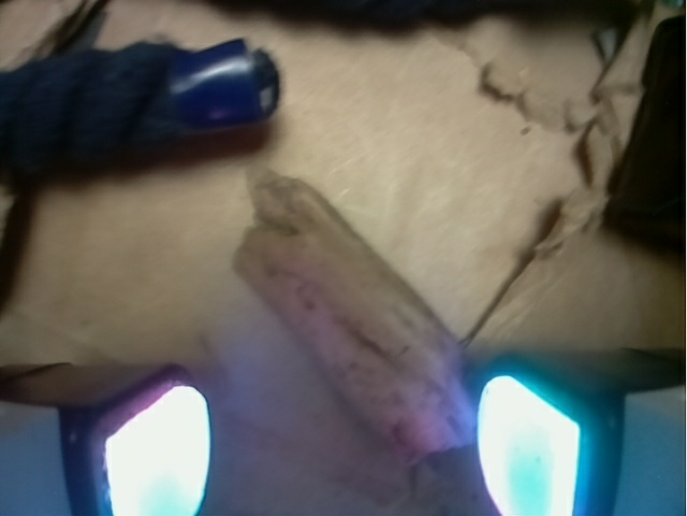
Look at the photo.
Q: How far away does the surface at (339, 174) sit from the point where this was shot? Report lengths in cm. Tell me briefly.
A: The surface at (339, 174) is at a depth of 7.2 centimetres.
Q: Depth estimate for the surface at (103, 148), please. Report lengths in cm. Tell me briefly.
A: From the viewpoint of this photo, the surface at (103, 148) is 5.9 centimetres away.
Q: Guess how far the surface at (453, 182) is from the lens. Report lengths in cm. Tell me briefly.
A: The camera sees the surface at (453, 182) at a depth of 7.3 centimetres.
